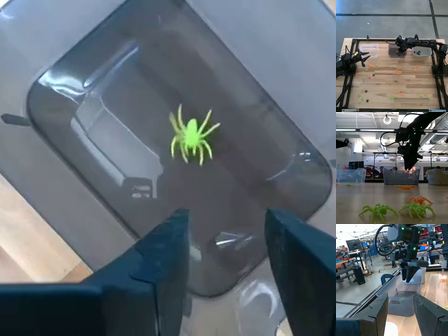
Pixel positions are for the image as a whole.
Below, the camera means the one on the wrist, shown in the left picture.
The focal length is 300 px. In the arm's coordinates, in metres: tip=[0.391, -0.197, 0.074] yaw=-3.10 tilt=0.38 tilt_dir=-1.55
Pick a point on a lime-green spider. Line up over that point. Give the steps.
Lime-green spider: at (195, 136)
Spot straight below the gripper: (218, 200)
Gap right in the picture ~ -0.014 m
Gap up in the picture ~ 0.039 m
Picture right, in the arm's axes = (cos(yaw), sin(yaw)) = (cos(-3.10), sin(-3.10)) = (-0.999, -0.042)
Picture up, in the arm's axes = (-sin(yaw), cos(yaw)) = (0.042, -0.999)
Move = gap right * picture right + gap up * picture up = -0.014 * (-0.999, -0.042) + 0.039 * (0.042, -0.999) = (0.016, -0.038) m
New position = tip + move = (0.391, -0.197) + (0.016, -0.038) = (0.407, -0.235) m
Distance to move = sqrt(0.016**2 + (-0.038)**2) = 0.041 m
Lined up already (within 0.02 m)? 0.041 >= 0.02, so no
